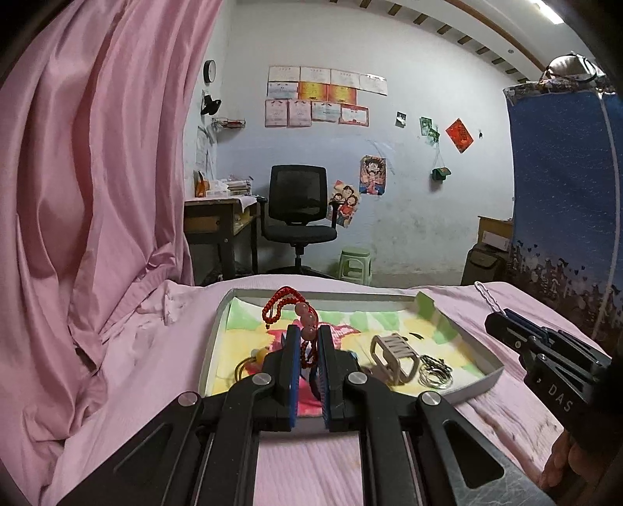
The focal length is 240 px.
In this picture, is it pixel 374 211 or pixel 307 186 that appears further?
pixel 374 211

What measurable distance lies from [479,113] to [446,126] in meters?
0.69

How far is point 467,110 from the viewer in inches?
71.35

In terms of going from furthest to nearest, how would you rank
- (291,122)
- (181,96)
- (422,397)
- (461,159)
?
(461,159)
(291,122)
(181,96)
(422,397)

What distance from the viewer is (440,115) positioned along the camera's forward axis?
71.98 inches

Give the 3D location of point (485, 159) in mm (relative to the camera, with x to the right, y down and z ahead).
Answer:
(2078, -1319, 2001)

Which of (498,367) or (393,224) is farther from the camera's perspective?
(393,224)

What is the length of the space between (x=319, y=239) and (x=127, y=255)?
1180 millimetres

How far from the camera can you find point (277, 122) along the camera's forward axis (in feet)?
5.75

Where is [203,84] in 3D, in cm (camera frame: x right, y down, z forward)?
(-72.3, -129.6, 115.9)

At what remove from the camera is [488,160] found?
2009 millimetres

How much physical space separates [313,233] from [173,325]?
1.32 metres

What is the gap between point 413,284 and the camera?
233.4cm

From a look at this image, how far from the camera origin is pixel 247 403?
0.06 metres

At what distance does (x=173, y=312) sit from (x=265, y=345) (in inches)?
15.69

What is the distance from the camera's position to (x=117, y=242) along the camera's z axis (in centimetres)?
50.2

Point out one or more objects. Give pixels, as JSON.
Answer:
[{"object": "red beaded bracelet", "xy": [308, 320]}]

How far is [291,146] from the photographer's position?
1.83 m
